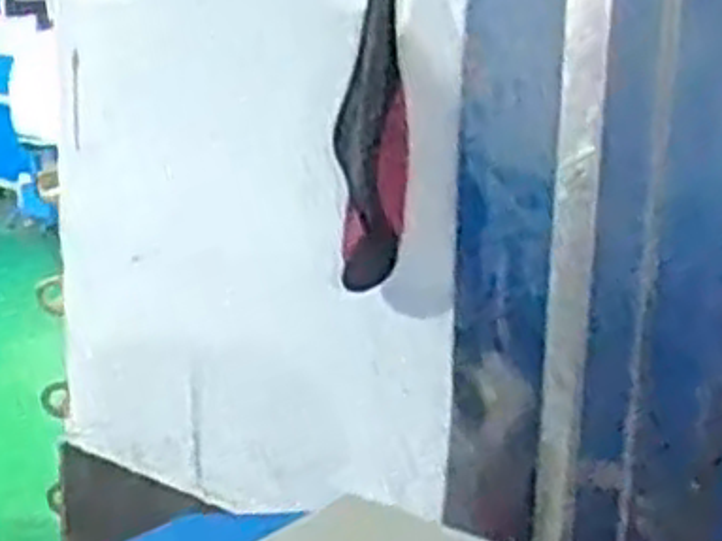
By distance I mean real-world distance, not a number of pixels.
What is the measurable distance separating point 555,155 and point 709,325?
199 millimetres

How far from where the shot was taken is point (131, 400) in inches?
59.51

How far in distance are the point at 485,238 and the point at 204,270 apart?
0.408 meters

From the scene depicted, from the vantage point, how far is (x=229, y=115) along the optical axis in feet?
4.429

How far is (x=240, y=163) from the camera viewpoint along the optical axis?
135.2 cm

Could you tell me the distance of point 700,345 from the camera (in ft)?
3.355

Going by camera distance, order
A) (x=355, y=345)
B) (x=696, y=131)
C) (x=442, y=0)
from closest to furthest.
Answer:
1. (x=696, y=131)
2. (x=442, y=0)
3. (x=355, y=345)

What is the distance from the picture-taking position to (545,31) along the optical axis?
3.471ft

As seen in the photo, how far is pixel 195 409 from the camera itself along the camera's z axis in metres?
1.450

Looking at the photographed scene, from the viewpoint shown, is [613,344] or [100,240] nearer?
[613,344]

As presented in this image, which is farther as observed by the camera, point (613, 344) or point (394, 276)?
point (394, 276)

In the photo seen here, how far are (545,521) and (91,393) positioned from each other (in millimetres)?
666

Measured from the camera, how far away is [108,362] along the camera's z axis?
152.9 cm

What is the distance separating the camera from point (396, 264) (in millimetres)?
1217

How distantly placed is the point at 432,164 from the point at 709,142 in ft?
0.913

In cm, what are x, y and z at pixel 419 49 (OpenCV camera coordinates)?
(5.6, -21.2, 114.9)

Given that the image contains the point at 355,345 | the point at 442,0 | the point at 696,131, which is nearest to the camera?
the point at 696,131

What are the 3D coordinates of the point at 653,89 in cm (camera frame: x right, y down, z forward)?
(24.7, -15.3, 101.9)

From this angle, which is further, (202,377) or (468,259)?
(202,377)

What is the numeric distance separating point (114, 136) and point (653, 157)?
70.9cm

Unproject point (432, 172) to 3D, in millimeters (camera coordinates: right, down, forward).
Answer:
(69, -95, 1166)

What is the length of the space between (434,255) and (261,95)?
0.282 meters

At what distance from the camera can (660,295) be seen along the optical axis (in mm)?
1041
